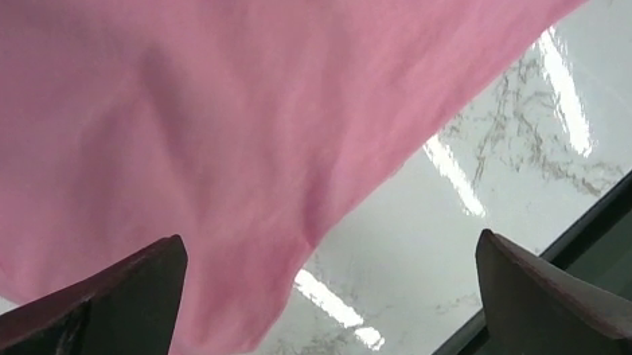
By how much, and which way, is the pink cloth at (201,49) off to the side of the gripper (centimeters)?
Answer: 4.6 cm left, more or less.
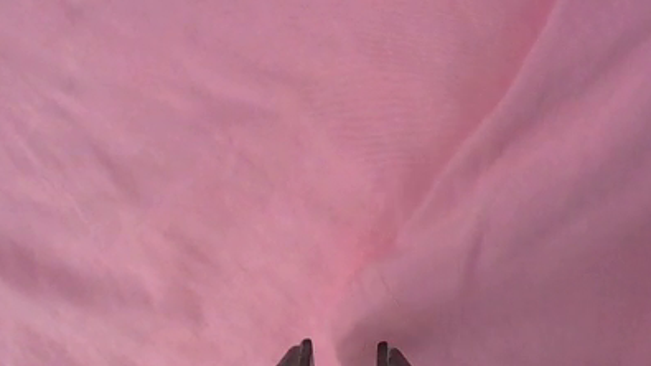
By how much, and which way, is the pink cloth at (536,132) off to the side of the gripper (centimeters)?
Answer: 4.4 cm right, more or less.
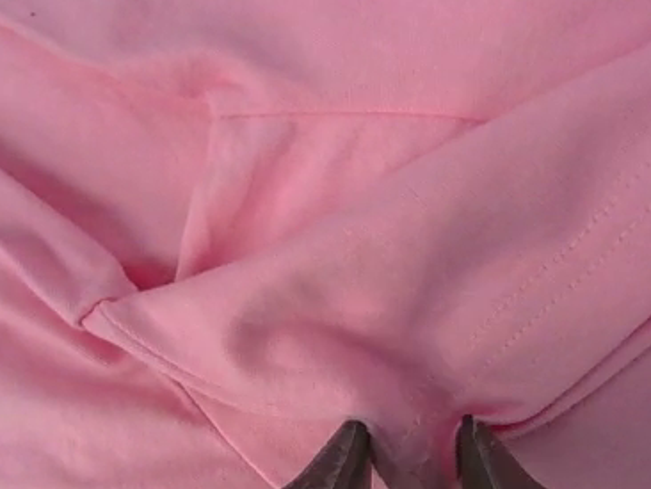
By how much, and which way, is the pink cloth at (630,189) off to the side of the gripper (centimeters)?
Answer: 4.4 cm right, more or less.
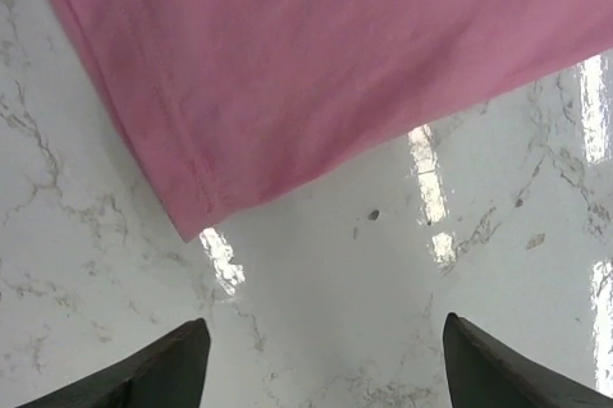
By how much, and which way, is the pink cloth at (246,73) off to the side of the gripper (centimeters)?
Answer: 2.9 cm left, more or less.
